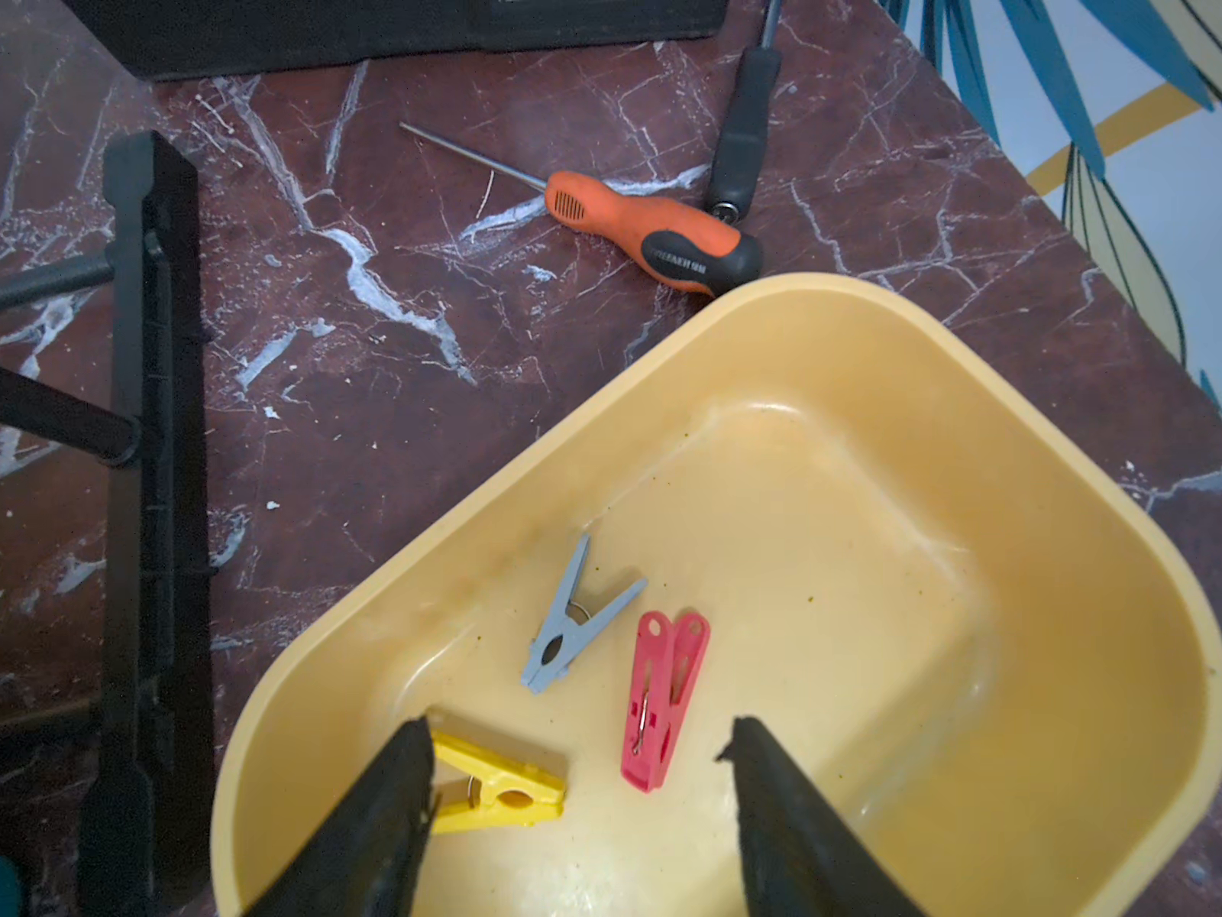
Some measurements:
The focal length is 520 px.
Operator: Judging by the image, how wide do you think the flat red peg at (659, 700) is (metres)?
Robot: Around 0.021 metres across.
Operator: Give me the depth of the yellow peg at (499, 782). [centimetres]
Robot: About 17.5 centimetres from the camera.
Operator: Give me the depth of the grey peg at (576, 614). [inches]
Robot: It's 7.7 inches away.
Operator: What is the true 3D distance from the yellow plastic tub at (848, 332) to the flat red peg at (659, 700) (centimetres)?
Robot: About 13.2 centimetres, straight-line.
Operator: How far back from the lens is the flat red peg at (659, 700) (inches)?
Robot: It's about 7.0 inches away.
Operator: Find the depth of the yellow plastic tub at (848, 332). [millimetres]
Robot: 171 millimetres from the camera.
